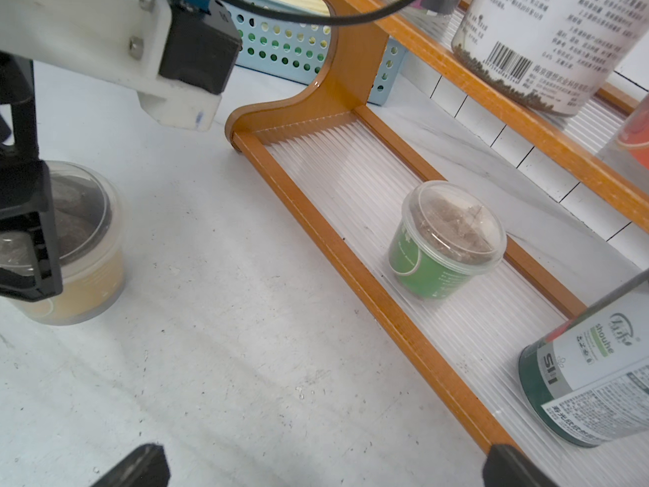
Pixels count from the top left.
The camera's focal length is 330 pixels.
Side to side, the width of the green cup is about 6.7 cm.
